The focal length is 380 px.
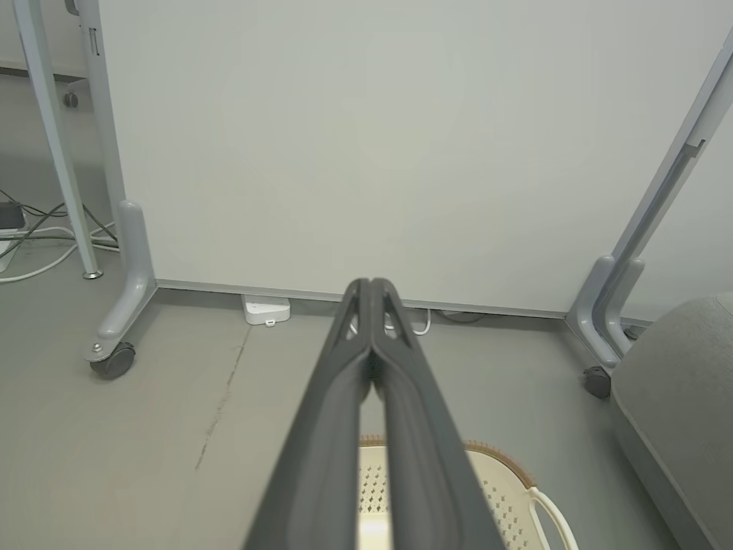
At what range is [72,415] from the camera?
582 mm

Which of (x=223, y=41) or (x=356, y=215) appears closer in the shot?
(x=223, y=41)

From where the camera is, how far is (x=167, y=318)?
0.777 metres

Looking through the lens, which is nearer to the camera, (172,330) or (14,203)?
(172,330)

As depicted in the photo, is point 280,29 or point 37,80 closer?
point 280,29

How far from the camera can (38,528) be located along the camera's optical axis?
45.6 cm

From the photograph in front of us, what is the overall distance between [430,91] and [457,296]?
424 millimetres

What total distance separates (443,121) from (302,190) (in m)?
0.269

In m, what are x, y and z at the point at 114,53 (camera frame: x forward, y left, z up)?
(0.535, 0.370, 0.325)

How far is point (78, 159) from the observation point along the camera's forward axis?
1396 millimetres

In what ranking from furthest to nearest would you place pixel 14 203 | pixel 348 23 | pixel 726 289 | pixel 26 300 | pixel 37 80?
1. pixel 14 203
2. pixel 726 289
3. pixel 26 300
4. pixel 37 80
5. pixel 348 23

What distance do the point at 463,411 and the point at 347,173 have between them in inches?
18.90

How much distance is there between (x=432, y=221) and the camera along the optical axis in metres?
0.709

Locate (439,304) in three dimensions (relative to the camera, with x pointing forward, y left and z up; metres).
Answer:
(0.823, -0.162, -0.064)

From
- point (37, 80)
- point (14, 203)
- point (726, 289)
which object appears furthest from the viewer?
point (14, 203)

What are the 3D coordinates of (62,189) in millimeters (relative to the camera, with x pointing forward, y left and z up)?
(758, 619, 174)

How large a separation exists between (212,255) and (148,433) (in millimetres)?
321

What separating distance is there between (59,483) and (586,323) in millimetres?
992

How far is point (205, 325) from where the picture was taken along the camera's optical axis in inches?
30.58

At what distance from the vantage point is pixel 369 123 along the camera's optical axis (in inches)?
23.75

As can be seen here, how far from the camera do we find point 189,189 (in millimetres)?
656

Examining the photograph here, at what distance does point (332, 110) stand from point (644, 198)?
0.626 m

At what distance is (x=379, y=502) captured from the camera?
1.521 ft
